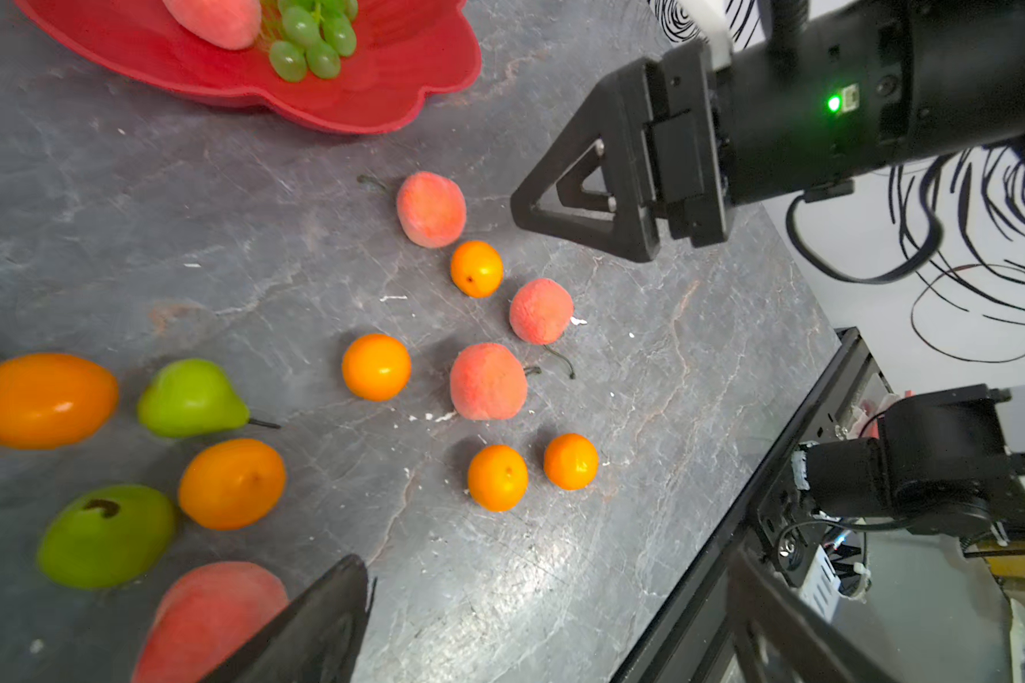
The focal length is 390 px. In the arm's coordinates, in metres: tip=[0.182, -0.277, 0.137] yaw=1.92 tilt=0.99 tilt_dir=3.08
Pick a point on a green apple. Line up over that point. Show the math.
Green apple: pixel (109, 535)
Where the gripper would land: (415, 547)
Offset right in the picture ≈ -0.106 m
Offset up in the picture ≈ 0.006 m
Picture right, in the arm's axes = (cos(yaw), sin(yaw)) = (cos(1.92), sin(1.92)) = (-0.342, 0.940)
Picture up, in the arm's axes = (-sin(yaw), cos(yaw)) = (-0.940, -0.342)
Move = offset right × picture right + offset up × picture up = -0.106 × (-0.342, 0.940) + 0.006 × (-0.940, -0.342) = (0.031, -0.102) m
Target = tip + move = (0.182, -0.277) + (0.031, -0.102) = (0.213, -0.379) m
Distance to move = √(0.031² + (-0.102)²) = 0.107 m
Lined up already (within 0.02 m)? 0.107 ≥ 0.02, so no
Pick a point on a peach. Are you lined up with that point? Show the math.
Peach: pixel (489, 386)
Where the gripper would land: (415, 547)
Offset right in the picture ≈ 0.019 m
Offset up in the picture ≈ 0.072 m
Picture right, in the arm's axes = (cos(yaw), sin(yaw)) = (cos(1.92), sin(1.92)) = (-0.342, 0.940)
Picture up, in the arm's axes = (-sin(yaw), cos(yaw)) = (-0.940, -0.342)
Move = offset right × picture right + offset up × picture up = 0.019 × (-0.342, 0.940) + 0.072 × (-0.940, -0.342) = (-0.074, -0.007) m
Target = tip + move = (0.182, -0.277) + (-0.074, -0.007) = (0.108, -0.284) m
Distance to move = √((-0.074)² + (-0.007)²) = 0.074 m
Lined up (within 0.02 m)? 0.074 ≥ 0.02, so no
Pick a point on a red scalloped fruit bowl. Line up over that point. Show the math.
Red scalloped fruit bowl: pixel (416, 56)
Where the gripper would land: (415, 547)
Offset right in the picture ≈ -0.044 m
Offset up in the picture ≈ 0.296 m
Picture right, in the arm's axes = (cos(yaw), sin(yaw)) = (cos(1.92), sin(1.92)) = (-0.342, 0.940)
Picture up, in the arm's axes = (-sin(yaw), cos(yaw)) = (-0.940, -0.342)
Move = offset right × picture right + offset up × picture up = -0.044 × (-0.342, 0.940) + 0.296 × (-0.940, -0.342) = (-0.263, -0.143) m
Target = tip + move = (0.182, -0.277) + (-0.263, -0.143) = (-0.081, -0.420) m
Distance to move = √((-0.263)² + (-0.143)²) = 0.299 m
Lined up already (within 0.02 m)? 0.299 ≥ 0.02, so no
